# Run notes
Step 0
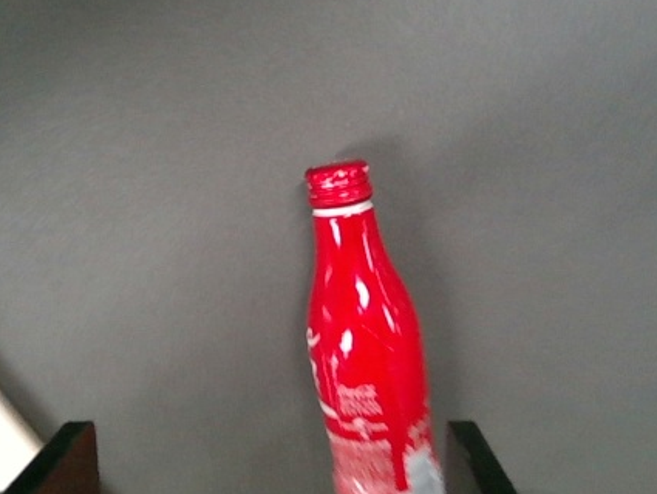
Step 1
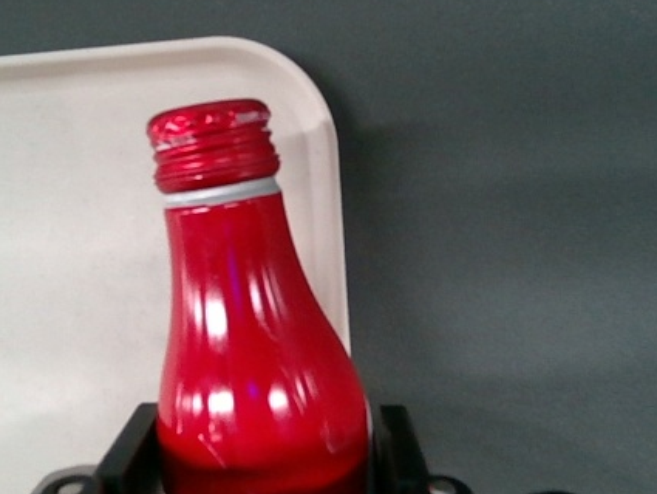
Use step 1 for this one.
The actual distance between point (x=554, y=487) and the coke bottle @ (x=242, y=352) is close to 12.8 cm.
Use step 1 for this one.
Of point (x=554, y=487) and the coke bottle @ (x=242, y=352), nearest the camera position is the coke bottle @ (x=242, y=352).
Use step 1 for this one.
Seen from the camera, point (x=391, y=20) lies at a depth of 18.2 cm.
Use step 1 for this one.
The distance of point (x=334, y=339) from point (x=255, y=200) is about 3.5 cm.
